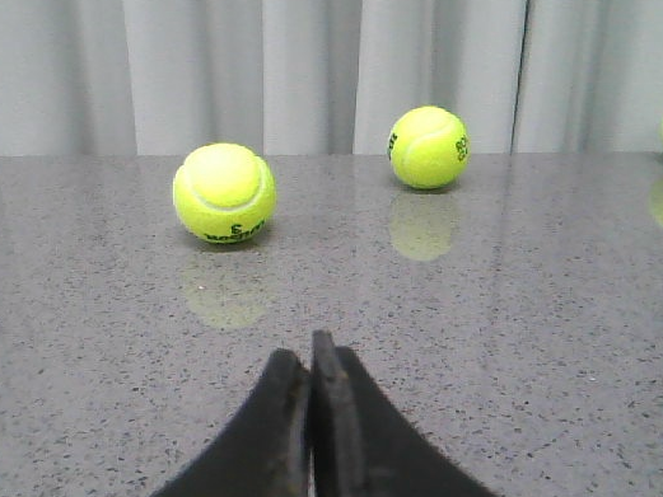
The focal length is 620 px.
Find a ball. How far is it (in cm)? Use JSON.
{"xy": [224, 190], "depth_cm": 40.0}
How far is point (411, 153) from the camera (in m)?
0.512
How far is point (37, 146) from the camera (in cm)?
67.2
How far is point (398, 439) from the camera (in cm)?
8.3
